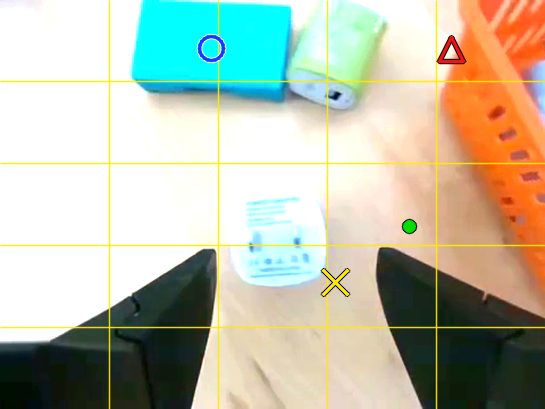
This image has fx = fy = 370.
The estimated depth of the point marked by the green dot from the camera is 14.7cm.
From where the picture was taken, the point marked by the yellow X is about 14.7cm away.
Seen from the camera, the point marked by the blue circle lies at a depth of 14.5cm.
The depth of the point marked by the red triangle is 15.2cm.
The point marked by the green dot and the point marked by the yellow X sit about 3.7cm from each other.
